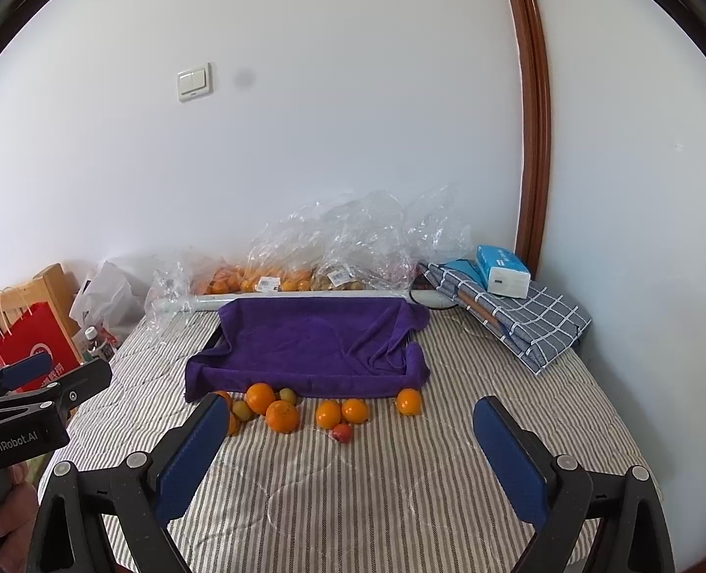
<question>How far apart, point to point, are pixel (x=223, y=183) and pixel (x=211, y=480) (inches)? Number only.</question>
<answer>24.3</answer>
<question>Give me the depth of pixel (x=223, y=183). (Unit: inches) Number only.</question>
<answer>25.4</answer>
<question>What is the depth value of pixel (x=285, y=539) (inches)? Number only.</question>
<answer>8.4</answer>
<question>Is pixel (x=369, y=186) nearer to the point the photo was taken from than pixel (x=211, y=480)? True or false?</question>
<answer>false</answer>
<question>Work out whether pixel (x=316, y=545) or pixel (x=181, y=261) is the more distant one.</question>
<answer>pixel (x=181, y=261)</answer>
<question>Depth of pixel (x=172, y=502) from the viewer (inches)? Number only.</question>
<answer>2.3</answer>
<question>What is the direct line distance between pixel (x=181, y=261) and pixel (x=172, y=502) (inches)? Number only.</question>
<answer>22.4</answer>
